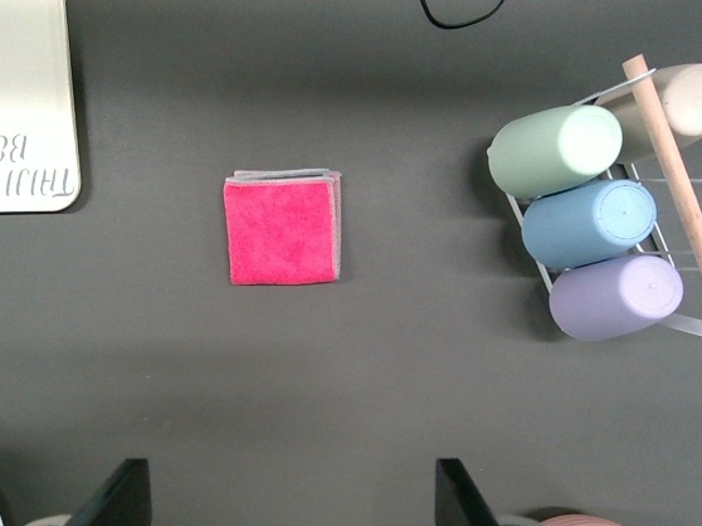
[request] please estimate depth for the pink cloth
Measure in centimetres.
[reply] 52.5 centimetres.
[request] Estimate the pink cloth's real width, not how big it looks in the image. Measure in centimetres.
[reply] 12.2 centimetres.
